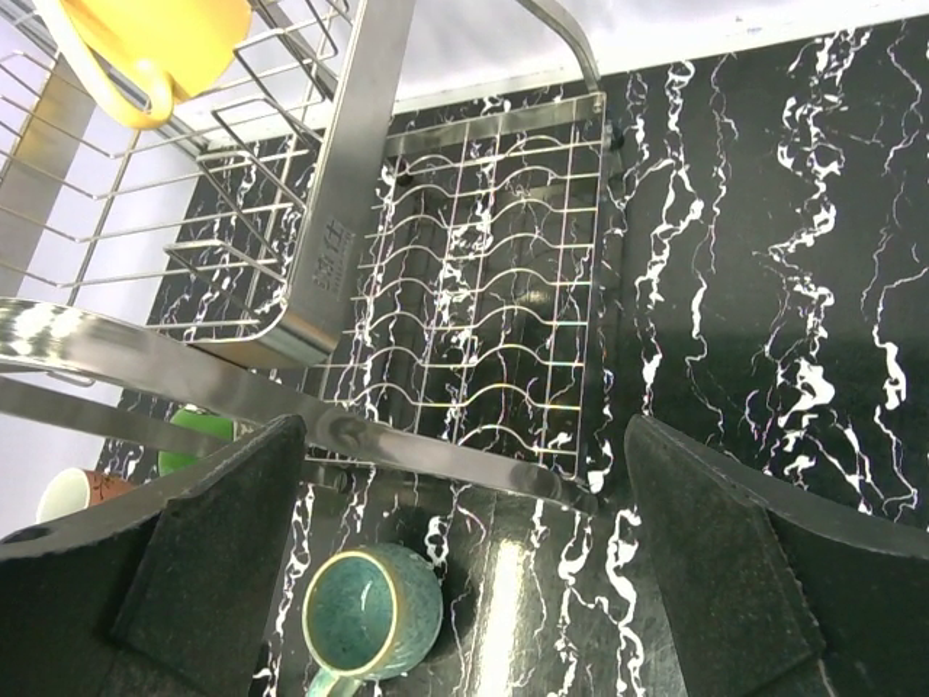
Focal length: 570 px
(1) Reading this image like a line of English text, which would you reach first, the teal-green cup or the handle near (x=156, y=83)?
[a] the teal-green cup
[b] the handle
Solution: b
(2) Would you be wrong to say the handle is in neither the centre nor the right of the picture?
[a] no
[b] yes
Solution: a
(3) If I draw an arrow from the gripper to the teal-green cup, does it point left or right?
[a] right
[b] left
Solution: b
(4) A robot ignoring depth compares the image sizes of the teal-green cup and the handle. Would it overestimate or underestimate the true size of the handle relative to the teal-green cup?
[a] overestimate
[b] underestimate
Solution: a
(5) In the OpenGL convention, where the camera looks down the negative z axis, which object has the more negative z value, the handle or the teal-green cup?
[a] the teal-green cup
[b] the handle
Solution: a
